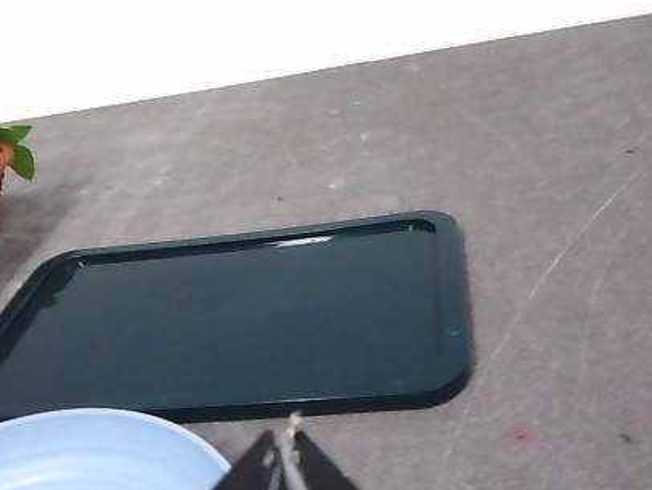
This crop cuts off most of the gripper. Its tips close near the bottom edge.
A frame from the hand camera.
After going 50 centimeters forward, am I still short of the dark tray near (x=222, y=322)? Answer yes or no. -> no
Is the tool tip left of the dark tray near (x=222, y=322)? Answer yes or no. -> no
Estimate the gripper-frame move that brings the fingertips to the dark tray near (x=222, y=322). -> left 3.2 centimeters, down 7.3 centimeters, forward 25.1 centimeters
